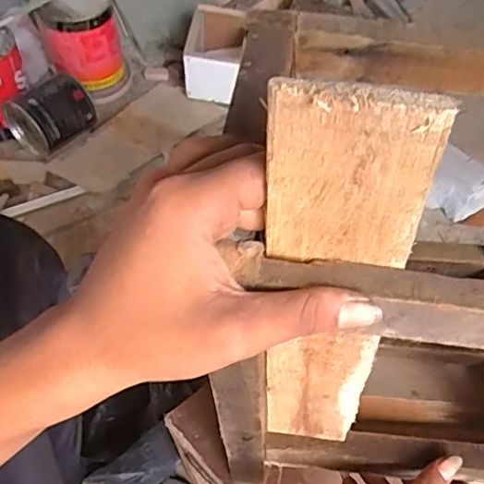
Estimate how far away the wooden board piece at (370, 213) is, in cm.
30.1
